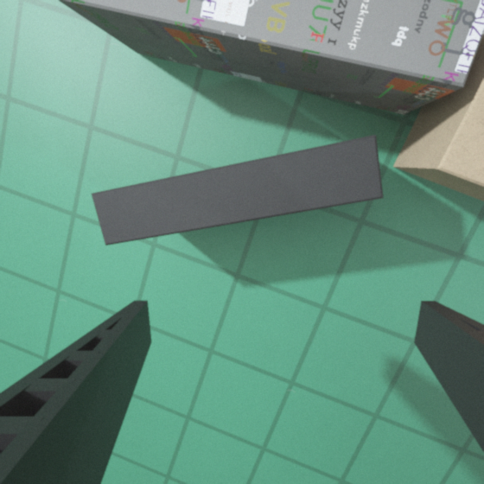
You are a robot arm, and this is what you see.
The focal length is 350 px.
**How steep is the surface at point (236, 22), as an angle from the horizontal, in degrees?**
0°

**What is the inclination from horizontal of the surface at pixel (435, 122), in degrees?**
90°

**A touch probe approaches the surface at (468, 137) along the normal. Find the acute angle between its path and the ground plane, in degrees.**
90°

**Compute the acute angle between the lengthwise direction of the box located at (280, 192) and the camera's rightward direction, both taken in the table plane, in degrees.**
11°

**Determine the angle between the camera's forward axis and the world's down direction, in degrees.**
16°

